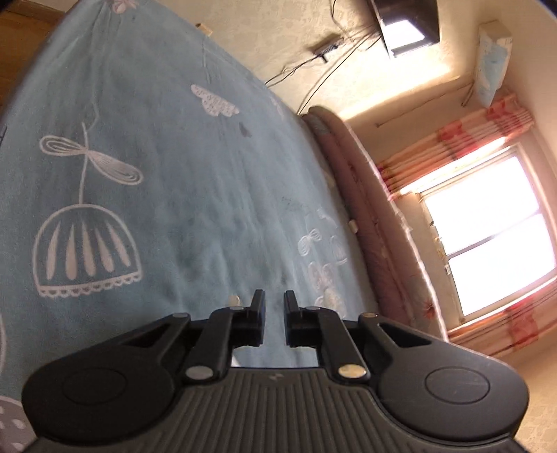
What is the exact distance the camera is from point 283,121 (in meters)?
0.728

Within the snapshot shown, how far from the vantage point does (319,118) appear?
3.688ft

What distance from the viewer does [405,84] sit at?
1.623m

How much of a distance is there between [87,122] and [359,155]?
40.49 inches

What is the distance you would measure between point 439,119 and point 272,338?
2.573 metres

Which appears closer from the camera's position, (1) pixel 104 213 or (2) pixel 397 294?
(1) pixel 104 213

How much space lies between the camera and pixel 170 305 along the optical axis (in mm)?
204

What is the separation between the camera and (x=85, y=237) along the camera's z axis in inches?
6.18

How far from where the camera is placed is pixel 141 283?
0.619 ft

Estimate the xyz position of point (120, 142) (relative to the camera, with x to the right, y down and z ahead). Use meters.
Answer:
(-0.155, -0.091, 0.213)

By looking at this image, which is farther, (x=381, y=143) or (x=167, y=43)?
(x=381, y=143)

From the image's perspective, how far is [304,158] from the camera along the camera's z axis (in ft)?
2.434

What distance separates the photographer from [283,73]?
131.7 cm

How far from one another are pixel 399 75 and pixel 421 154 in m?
0.850

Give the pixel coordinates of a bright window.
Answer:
(487, 237)

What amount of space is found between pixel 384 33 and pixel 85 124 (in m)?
1.596

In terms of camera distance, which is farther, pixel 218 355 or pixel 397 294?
pixel 397 294

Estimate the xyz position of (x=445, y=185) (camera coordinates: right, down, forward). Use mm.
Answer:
(1634, -469, 2097)

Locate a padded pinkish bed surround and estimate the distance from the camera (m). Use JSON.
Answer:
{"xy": [366, 195], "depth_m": 0.985}
